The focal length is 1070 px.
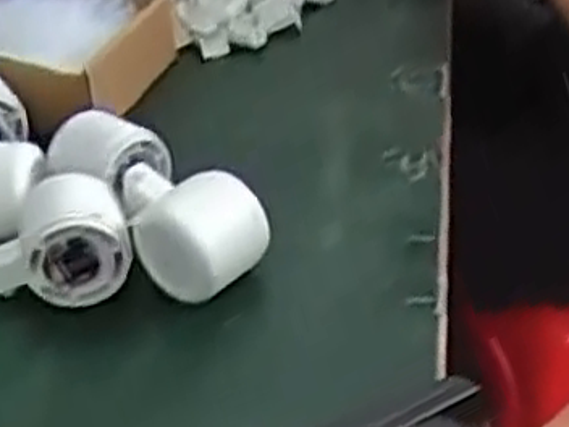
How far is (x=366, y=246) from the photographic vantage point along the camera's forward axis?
0.661 metres

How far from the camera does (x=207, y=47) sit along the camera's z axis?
2.943ft

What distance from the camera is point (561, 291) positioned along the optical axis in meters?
1.009

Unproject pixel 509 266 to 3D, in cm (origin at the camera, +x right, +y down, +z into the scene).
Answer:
(20.1, 4.7, 95.9)

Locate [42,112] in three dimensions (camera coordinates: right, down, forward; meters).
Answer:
(-0.176, -0.073, 0.774)

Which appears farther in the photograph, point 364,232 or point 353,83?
point 353,83

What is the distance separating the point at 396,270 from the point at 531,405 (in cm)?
58.8

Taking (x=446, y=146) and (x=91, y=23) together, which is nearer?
(x=446, y=146)

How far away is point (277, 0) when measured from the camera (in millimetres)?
966

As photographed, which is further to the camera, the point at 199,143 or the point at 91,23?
the point at 91,23

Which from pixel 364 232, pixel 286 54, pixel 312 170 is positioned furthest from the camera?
pixel 286 54

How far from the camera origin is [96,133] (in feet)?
2.115

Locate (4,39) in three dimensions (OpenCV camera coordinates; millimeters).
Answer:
(-234, -145, 889)

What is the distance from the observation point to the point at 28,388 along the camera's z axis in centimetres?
56.5

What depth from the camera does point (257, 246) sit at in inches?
23.40

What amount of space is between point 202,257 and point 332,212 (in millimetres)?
137

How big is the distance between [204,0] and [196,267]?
16.63 inches

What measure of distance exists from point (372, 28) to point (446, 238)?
38.3cm

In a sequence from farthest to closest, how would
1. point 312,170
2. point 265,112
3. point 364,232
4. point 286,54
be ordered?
point 286,54
point 265,112
point 312,170
point 364,232

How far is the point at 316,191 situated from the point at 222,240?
0.142m

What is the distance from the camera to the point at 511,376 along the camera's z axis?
1.153m

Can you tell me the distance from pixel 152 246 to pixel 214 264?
35mm

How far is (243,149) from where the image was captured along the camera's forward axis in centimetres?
75.8
